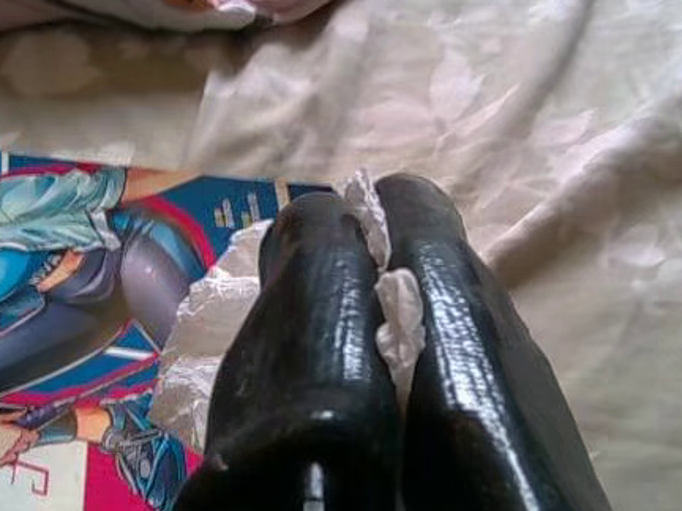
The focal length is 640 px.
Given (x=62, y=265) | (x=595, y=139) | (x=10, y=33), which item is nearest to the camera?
(x=62, y=265)

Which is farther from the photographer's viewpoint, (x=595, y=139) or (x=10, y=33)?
(x=10, y=33)

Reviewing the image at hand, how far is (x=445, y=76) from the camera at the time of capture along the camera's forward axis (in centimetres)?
32.0

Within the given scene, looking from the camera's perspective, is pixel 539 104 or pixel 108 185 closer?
pixel 108 185

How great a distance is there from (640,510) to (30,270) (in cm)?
23.3

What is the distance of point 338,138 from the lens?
0.295m

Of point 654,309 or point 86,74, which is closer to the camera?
point 654,309

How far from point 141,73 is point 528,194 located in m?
0.198

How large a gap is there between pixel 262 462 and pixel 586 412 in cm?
18.6

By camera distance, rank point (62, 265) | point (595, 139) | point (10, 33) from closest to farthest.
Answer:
point (62, 265) < point (595, 139) < point (10, 33)

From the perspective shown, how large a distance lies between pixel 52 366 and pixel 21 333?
1.9 centimetres

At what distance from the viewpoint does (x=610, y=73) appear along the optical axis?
32.2 cm

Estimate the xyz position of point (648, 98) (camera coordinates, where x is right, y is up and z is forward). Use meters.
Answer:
(0.155, 0.079, 0.310)

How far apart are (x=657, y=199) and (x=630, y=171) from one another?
17 mm

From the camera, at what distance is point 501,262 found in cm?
25.6

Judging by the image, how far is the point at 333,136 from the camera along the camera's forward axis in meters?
0.295

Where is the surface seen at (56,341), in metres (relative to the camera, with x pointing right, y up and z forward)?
(-0.100, -0.030, 0.222)

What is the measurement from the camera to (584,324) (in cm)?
24.5

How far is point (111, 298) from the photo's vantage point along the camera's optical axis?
0.231 metres

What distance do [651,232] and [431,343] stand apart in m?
0.239

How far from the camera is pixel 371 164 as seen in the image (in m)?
0.286

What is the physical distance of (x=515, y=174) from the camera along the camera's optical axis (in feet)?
0.930

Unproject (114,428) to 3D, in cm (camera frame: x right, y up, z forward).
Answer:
(-7.3, -5.6, 20.5)
